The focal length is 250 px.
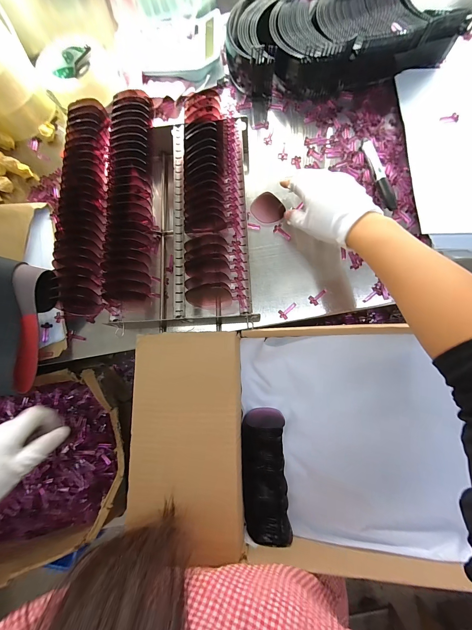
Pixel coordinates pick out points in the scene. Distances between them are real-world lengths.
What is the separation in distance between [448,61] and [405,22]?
0.397 ft

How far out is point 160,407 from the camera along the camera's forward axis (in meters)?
0.33

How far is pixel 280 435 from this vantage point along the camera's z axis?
0.35 m

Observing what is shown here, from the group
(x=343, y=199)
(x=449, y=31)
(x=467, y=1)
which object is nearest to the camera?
(x=343, y=199)

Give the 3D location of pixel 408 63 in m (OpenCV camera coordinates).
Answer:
(0.301, -0.438, 0.442)

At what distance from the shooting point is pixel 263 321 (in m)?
0.38

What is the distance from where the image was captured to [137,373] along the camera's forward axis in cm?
33.2

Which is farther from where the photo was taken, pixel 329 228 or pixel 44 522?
pixel 44 522

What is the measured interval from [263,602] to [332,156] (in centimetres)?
55.6

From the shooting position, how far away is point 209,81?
465 mm

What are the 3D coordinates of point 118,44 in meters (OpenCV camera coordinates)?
(-0.216, -0.497, 0.465)

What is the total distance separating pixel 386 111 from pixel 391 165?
0.11 m

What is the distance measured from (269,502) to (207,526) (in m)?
0.09

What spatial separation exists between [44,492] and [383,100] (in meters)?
0.91

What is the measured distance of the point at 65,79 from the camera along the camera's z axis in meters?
0.47

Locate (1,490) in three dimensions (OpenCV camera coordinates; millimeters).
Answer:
(-237, 176, 255)

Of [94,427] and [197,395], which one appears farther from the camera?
[94,427]

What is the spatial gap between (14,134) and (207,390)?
0.59 meters

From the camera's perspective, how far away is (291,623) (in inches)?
7.08

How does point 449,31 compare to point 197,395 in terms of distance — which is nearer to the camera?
point 197,395

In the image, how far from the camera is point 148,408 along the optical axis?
1.070 ft

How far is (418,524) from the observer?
0.31m

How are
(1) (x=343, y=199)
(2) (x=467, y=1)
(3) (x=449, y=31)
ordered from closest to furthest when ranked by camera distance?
(1) (x=343, y=199) < (3) (x=449, y=31) < (2) (x=467, y=1)
